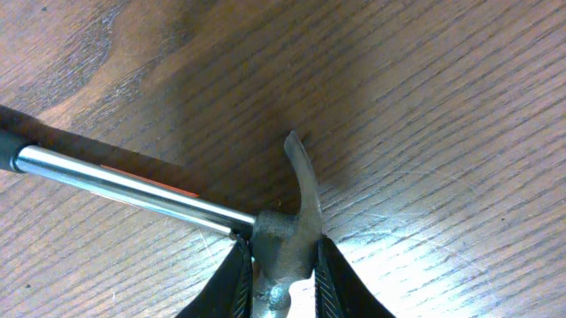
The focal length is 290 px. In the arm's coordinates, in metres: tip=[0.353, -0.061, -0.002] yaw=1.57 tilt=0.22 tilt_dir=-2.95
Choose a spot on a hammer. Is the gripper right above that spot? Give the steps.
Hammer: pixel (308, 212)
Where the gripper would land: (279, 262)
Offset right in the image ≈ 0.009 m
Offset up in the image ≈ 0.017 m
Image right, in the arm's axes = (cos(yaw), sin(yaw)) = (cos(1.57), sin(1.57)) = (0.001, 1.000)
Image up, in the arm's axes = (-sin(yaw), cos(yaw)) = (-1.000, 0.001)
Move = offset right × image right + offset up × image up = 0.009 × (0.001, 1.000) + 0.017 × (-1.000, 0.001) = (-0.017, 0.009) m
New position = tip + move = (0.353, -0.061) + (-0.017, 0.009) = (0.336, -0.052) m
Distance to move = √((-0.017)² + 0.009²) = 0.019 m
Lined up (within 0.02 m)? 0.019 < 0.02, so yes
